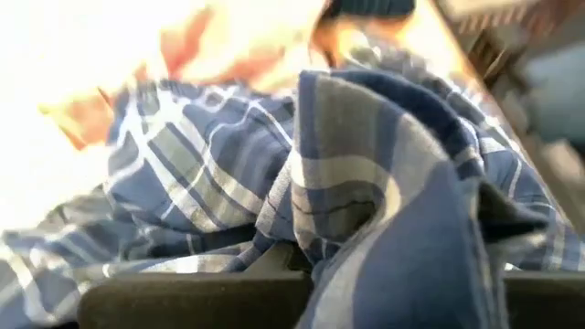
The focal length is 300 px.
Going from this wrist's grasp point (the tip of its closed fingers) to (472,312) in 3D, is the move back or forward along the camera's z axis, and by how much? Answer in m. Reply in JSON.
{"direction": "back", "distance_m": 0.075}

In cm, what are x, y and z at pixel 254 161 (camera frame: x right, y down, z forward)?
(-1.8, -0.3, 12.8)

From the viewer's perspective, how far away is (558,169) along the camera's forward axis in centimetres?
28.4

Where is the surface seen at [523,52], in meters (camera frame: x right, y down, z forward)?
(0.233, -0.117, 0.299)

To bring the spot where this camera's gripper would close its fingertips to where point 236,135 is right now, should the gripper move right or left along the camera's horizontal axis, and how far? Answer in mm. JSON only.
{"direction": "left", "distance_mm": 36}

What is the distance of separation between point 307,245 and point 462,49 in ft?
1.287

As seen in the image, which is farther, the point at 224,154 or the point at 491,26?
the point at 491,26

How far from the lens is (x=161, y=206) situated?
0.446 ft

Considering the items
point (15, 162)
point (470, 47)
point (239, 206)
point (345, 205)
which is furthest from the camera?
point (470, 47)

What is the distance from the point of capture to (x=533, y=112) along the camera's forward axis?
30.6 centimetres

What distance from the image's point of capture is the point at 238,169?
129mm

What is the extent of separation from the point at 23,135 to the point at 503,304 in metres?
0.332

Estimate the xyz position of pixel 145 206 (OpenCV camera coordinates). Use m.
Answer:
(-0.070, 0.019, 0.137)

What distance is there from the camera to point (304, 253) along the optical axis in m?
0.068

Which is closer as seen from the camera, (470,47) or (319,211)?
(319,211)

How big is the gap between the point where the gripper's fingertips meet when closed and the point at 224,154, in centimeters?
5.3

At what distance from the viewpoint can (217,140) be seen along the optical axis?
0.439ft

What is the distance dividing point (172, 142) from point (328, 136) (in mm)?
95

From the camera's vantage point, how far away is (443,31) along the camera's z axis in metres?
0.382

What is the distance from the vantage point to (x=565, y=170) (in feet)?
0.928

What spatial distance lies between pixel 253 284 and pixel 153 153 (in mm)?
123

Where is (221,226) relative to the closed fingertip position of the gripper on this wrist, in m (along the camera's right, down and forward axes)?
(-0.042, 0.007, 0.020)

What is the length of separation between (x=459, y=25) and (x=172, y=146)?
0.398 m

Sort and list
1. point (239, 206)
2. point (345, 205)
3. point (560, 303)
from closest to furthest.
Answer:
point (560, 303) < point (345, 205) < point (239, 206)

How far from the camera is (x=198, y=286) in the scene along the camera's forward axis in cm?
3.5

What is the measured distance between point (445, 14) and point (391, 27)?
7.3 cm

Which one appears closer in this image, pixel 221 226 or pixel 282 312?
pixel 282 312
